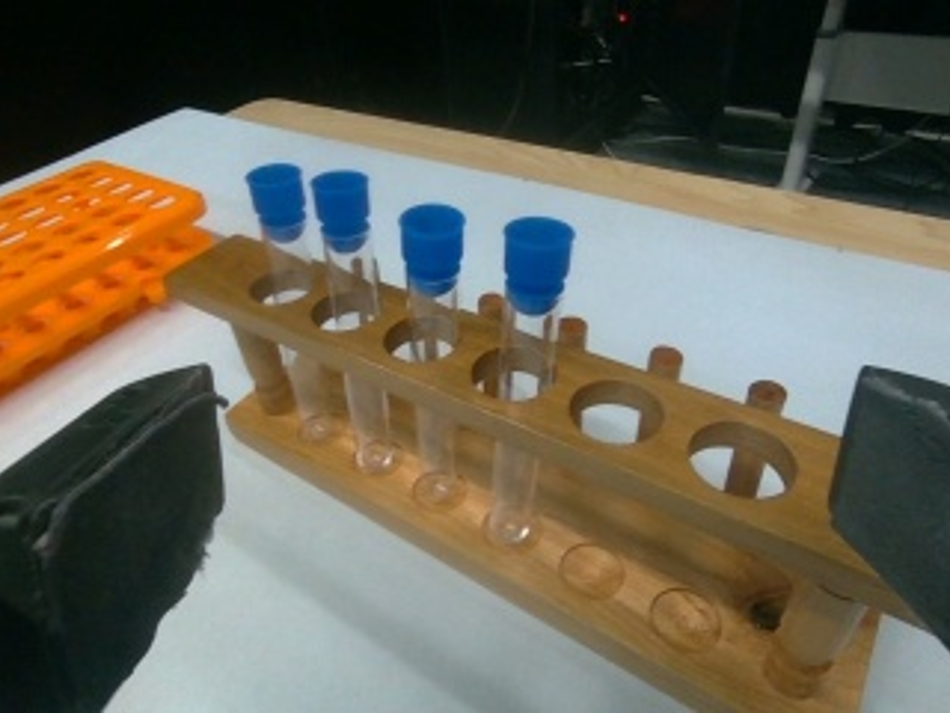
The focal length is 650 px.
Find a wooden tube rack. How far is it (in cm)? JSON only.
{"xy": [657, 571], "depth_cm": 20.2}
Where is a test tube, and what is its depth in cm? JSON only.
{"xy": [535, 239], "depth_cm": 14.6}
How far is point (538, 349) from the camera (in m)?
0.16
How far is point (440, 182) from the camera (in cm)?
46.1
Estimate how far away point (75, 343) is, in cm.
34.6
